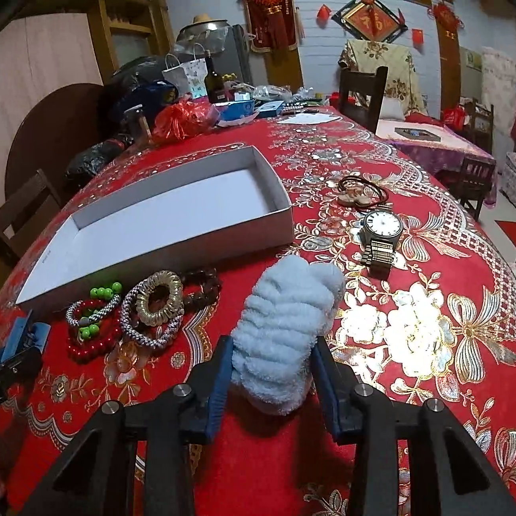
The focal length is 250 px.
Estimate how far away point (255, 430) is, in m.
0.111
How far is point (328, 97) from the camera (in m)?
2.037
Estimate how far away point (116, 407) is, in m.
0.064
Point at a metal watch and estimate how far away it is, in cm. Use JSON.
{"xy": [383, 228], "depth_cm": 18.2}
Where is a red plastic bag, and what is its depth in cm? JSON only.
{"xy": [186, 119], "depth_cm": 59.9}
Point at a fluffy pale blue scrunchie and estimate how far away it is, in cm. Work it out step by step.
Pixel: (292, 303)
Opposite edges: (240, 316), (314, 344)
Apparent size = √((314 - 240)² + (344 - 316)²) = 79 px
Real size ≈ 3.8 cm
Depth = focal length × real size / apparent size = 250 × 3.8 / 79 = 12.0 cm
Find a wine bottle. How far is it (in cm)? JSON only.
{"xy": [215, 88], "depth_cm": 73.6}
